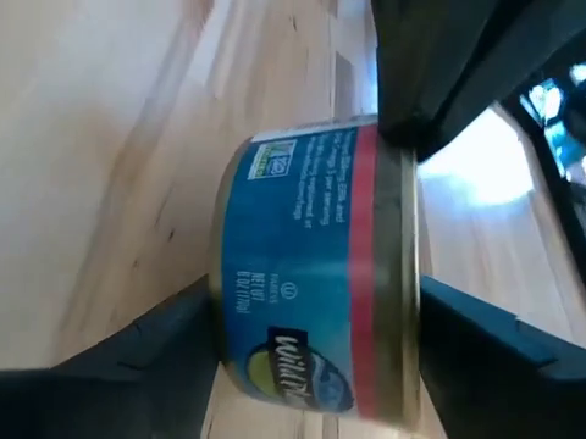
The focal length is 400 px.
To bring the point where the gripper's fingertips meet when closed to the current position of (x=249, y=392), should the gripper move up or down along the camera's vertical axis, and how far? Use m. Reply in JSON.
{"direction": "down", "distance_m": 0.024}

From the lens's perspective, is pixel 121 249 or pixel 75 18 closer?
pixel 121 249

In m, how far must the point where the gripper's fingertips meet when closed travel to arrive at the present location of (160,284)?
0.05

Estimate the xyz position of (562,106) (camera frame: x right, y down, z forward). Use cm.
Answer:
(10.2, -4.3, 15.2)

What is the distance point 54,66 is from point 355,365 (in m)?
0.13

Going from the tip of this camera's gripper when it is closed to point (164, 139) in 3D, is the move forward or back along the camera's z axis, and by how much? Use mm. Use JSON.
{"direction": "forward", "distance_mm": 37}

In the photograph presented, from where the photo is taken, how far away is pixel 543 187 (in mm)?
536

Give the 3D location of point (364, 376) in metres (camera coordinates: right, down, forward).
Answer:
(0.014, 0.032, 0.080)

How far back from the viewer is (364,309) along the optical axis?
0.08m

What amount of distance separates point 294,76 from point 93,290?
0.17 m

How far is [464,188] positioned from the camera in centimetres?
33.5

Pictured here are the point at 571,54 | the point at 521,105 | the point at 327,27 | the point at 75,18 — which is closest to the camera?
the point at 571,54

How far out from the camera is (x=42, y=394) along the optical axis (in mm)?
36

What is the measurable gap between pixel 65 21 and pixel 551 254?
0.47 metres

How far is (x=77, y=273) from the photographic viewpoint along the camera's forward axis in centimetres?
10.8

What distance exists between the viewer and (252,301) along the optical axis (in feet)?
0.27

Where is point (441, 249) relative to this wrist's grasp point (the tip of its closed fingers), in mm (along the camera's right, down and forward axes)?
(90, 1, 154)

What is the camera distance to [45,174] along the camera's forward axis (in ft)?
0.37

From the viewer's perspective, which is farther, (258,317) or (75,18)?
(75,18)

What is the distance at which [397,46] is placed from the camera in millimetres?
89

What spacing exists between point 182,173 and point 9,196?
56mm

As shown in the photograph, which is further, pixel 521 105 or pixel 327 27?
pixel 521 105

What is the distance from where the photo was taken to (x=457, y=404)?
8.0 centimetres

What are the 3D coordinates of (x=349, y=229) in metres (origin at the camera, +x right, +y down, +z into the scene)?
(0.011, 0.002, 0.078)

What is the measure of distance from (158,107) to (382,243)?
0.369ft

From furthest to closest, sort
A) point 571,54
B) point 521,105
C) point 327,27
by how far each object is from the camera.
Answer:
point 521,105 > point 327,27 > point 571,54
